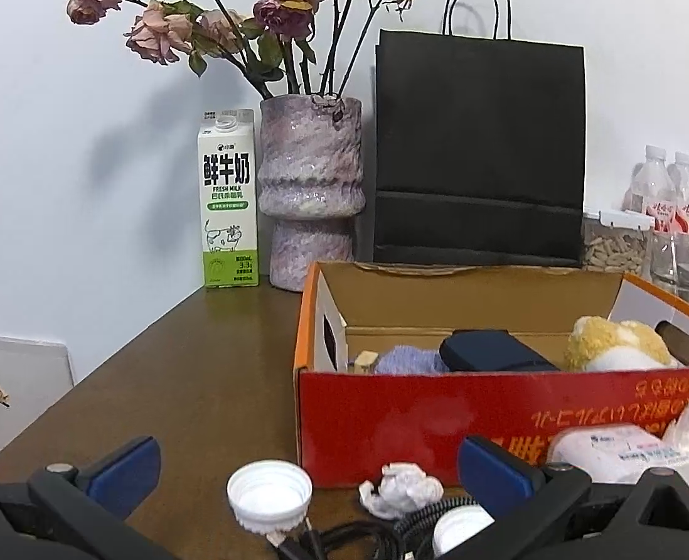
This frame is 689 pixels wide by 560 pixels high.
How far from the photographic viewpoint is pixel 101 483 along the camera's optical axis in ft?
0.309

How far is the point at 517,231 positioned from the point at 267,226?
320 millimetres

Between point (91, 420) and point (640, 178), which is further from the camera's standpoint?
point (640, 178)

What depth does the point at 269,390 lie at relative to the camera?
33.8 centimetres

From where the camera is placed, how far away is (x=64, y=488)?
0.244ft

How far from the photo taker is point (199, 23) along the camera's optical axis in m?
0.522

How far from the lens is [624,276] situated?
434 millimetres

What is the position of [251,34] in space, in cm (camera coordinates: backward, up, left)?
(-50.0, 29.7, 10.5)

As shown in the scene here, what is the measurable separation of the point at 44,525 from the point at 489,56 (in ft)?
1.906

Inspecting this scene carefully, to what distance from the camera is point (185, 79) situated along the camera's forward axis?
641mm

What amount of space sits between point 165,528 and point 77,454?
0.094 meters

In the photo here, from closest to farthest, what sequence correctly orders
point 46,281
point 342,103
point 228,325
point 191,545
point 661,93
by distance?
1. point 191,545
2. point 228,325
3. point 342,103
4. point 661,93
5. point 46,281

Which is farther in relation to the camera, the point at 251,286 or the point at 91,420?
the point at 251,286

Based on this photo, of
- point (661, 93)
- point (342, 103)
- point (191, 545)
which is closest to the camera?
point (191, 545)

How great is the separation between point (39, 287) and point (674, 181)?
1.104 metres

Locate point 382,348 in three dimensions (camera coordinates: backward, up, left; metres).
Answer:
(-0.412, -0.060, -0.034)

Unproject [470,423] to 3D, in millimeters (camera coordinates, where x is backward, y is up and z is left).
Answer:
(-215, -68, -62)

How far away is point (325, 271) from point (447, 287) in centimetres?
11.6

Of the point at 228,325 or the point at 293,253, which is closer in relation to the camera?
the point at 228,325

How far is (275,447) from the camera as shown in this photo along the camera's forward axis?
26.8 cm

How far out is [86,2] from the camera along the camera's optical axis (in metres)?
0.420

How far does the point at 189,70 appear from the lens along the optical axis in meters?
0.637

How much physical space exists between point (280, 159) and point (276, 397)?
31.0cm
